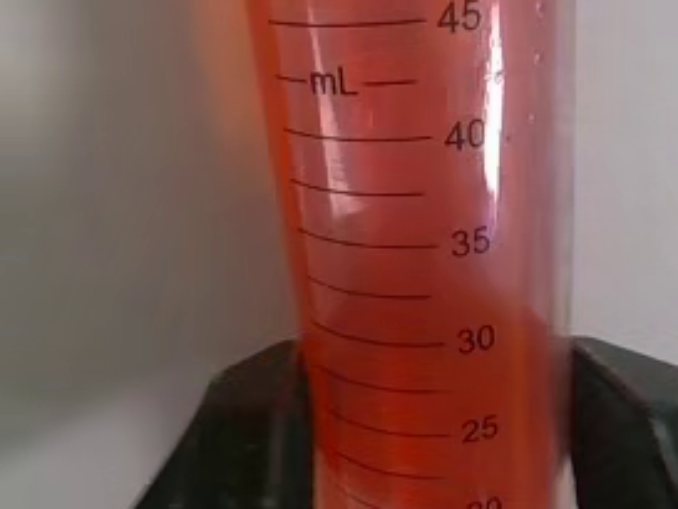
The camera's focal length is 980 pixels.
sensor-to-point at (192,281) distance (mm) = 98
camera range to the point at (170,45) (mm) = 90
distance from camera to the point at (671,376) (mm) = 91
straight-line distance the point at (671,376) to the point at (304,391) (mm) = 35
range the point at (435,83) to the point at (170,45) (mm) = 26
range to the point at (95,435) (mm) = 104
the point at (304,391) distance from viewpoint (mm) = 98
